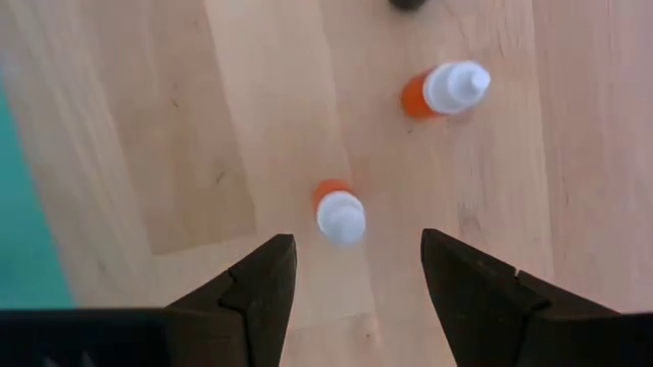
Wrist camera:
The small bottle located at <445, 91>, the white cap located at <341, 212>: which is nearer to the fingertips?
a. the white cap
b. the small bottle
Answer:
a
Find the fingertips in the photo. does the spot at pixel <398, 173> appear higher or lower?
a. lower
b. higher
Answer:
b
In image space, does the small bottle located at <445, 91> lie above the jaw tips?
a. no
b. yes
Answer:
b
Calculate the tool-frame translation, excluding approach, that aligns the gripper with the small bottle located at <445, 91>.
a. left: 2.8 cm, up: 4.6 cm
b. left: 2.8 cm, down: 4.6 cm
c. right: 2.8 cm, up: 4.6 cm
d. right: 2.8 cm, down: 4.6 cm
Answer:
c
